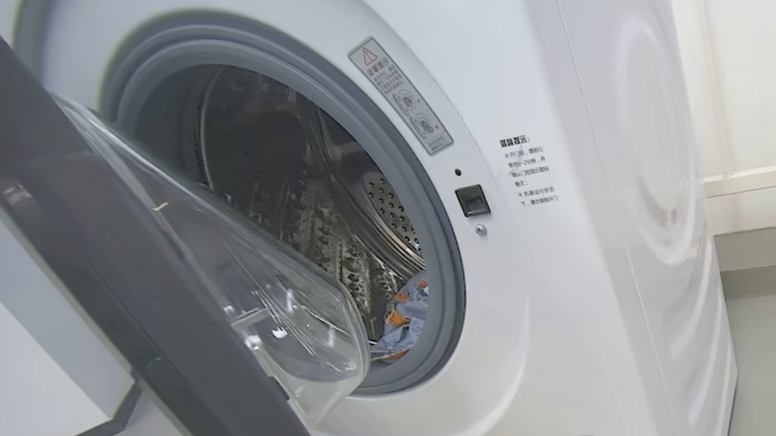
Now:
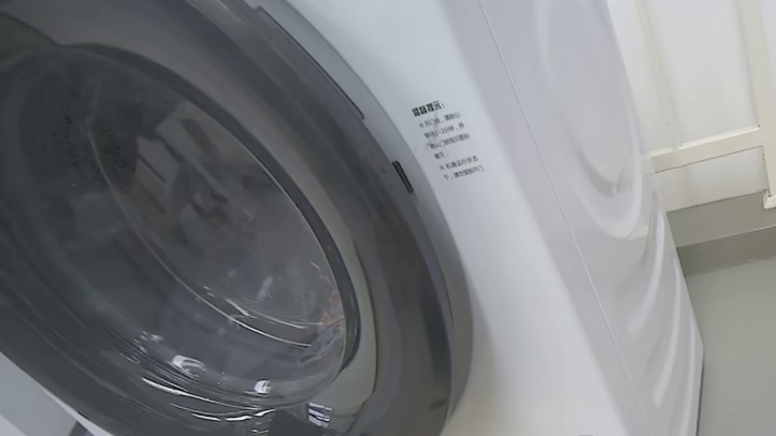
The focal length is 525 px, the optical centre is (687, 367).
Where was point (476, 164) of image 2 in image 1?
[552, 194]
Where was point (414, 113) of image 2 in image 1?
[501, 144]
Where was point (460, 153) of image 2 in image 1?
[538, 183]
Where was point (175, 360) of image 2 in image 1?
[247, 341]
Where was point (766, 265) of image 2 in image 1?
out of view
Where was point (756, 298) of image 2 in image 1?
out of view
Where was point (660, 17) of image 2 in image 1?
[722, 51]
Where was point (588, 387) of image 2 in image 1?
[629, 404]
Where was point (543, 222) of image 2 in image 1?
[605, 248]
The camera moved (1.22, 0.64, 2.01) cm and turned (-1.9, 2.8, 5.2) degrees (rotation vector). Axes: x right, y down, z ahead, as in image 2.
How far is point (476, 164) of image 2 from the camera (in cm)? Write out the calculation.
Match in image 1: (552, 194)
Lens distortion: small
With the camera's turn undone = (552, 194) rotated by (1.9, -2.8, -5.2) degrees = (506, 186)
Parallax in x = 506 − 476 = 30 px
Pixels from centre = 506 − 687 = -181 px
Depth = (focal length × move right − pixels from centre × move ahead) / parallax = (525 × 1.22 − (-181) × 2.01) / 30 = (640.5 − (-363.81)) / 30 = 1004.31 / 30 = 33.5 cm
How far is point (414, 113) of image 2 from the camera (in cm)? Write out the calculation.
Match in image 1: (501, 144)
Lens distortion: small
With the camera's turn undone = (501, 144) rotated by (1.9, -2.8, -5.2) degrees = (448, 138)
Parallax in x = 448 − 414 = 34 px
Pixels from centre = 448 − 687 = -239 px
Depth = (focal length × move right − pixels from centre × move ahead) / parallax = (525 × 1.22 − (-239) × 2.01) / 34 = (640.5 − (-480.39)) / 34 = 1120.89 / 34 = 33.0 cm
